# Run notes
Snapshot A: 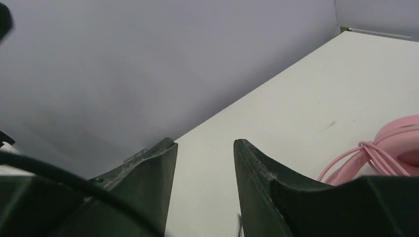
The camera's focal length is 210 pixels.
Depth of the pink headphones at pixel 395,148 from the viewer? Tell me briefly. 25.3 cm.
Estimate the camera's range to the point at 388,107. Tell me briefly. 38.5 cm.
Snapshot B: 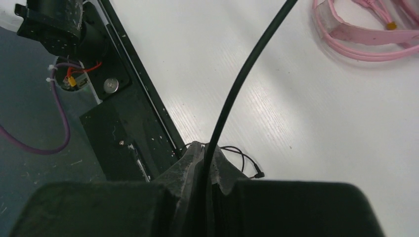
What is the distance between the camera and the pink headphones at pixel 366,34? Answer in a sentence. The pink headphones at pixel 366,34 sit about 29.1 cm away.
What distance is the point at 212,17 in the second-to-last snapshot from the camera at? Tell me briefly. Approximately 56.9 cm.
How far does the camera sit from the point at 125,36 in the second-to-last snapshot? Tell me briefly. Maybe 53.9 cm.
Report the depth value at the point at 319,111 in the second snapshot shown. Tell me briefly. 32.7 cm.
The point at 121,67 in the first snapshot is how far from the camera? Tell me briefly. Roughly 57.1 cm.
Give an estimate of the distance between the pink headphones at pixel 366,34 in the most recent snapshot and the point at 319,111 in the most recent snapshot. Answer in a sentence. It comes to 12.2 cm.
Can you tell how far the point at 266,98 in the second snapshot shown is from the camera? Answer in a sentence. It's about 34.4 cm away.
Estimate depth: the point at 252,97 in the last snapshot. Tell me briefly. 34.8 cm from the camera.
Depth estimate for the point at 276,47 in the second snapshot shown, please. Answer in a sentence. Its depth is about 35.1 cm.
